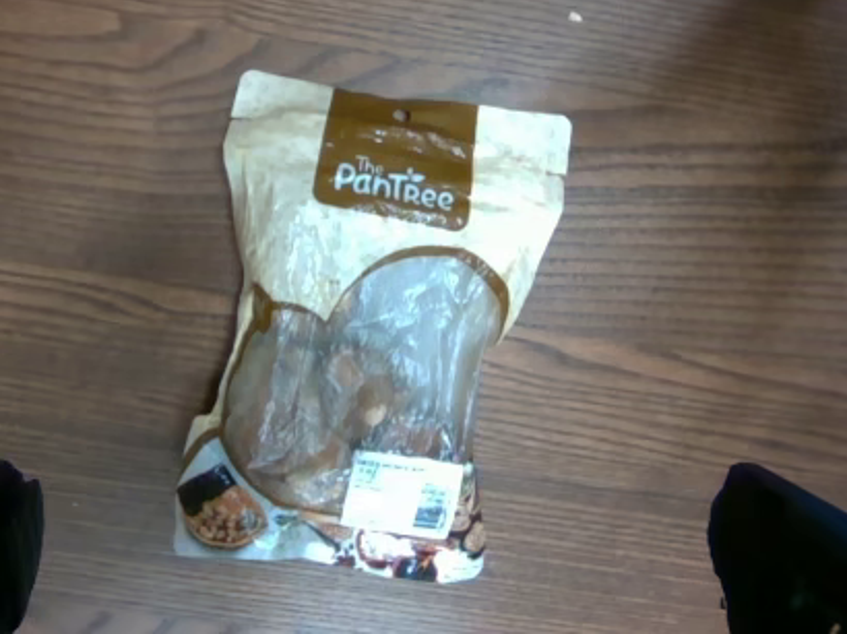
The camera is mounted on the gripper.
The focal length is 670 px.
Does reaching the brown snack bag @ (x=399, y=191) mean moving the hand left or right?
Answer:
Easy: right.
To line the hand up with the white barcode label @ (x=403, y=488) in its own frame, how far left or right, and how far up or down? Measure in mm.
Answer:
Move the gripper 20 millimetres to the right and 146 millimetres down.
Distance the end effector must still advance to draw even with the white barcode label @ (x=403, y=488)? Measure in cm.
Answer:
About 15.1 centimetres.
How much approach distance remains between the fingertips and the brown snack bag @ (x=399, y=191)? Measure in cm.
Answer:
Something like 21.1 centimetres.
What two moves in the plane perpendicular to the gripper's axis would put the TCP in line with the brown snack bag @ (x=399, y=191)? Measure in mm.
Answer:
Aligning the claw with the brown snack bag @ (x=399, y=191) in the gripper's frame takes 18 millimetres to the right and 29 millimetres down.
